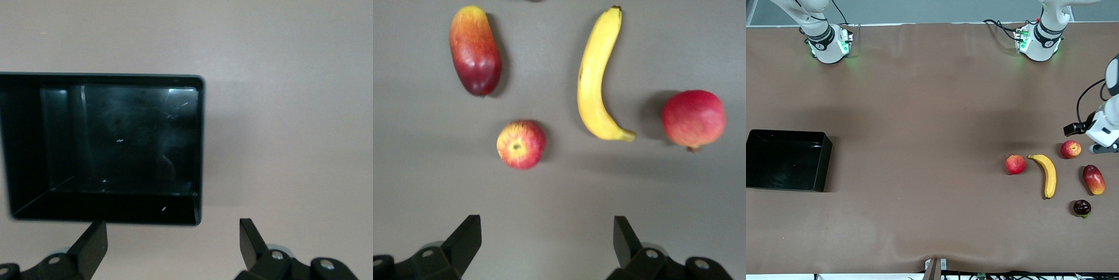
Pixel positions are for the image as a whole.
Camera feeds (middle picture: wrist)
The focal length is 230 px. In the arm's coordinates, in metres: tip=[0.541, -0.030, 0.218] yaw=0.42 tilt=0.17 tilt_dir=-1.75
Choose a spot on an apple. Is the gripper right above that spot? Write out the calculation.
Apple: pixel (521, 144)
Going straight down, the gripper lands at: (568, 148)
Offset right in the picture ≈ -0.063 m
Offset up in the picture ≈ 0.023 m
Picture right, in the arm's axes = (cos(yaw), sin(yaw)) = (cos(0.42), sin(0.42)) = (0.913, 0.408)
Picture up, in the arm's axes = (-sin(yaw), cos(yaw)) = (-0.408, 0.913)
Move = offset right × picture right + offset up × picture up = -0.063 × (0.913, 0.408) + 0.023 × (-0.408, 0.913) = (-0.067, -0.005) m
Goal = tip + move = (0.541, -0.030) + (-0.067, -0.005) = (0.474, -0.035) m
Length of the move = √((-0.067)² + (-0.005)²) = 0.067 m
Lined up (within 0.02 m)? 0.067 ≥ 0.02, so no
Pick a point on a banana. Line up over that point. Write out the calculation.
Banana: pixel (597, 76)
Going straight down, the gripper lands at: (568, 148)
Offset right in the picture ≈ 0.045 m
Offset up in the picture ≈ 0.115 m
Picture right, in the arm's axes = (cos(yaw), sin(yaw)) = (cos(0.42), sin(0.42)) = (0.913, 0.408)
Picture up, in the arm's axes = (-sin(yaw), cos(yaw)) = (-0.408, 0.913)
Move = offset right × picture right + offset up × picture up = 0.045 × (0.913, 0.408) + 0.115 × (-0.408, 0.913) = (-0.006, 0.123) m
Goal = tip + move = (0.541, -0.030) + (-0.006, 0.123) = (0.535, 0.093) m
Length of the move = √((-0.006)² + 0.123²) = 0.123 m
Lined up before moving (within 0.02 m)? 0.123 ≥ 0.02, so no
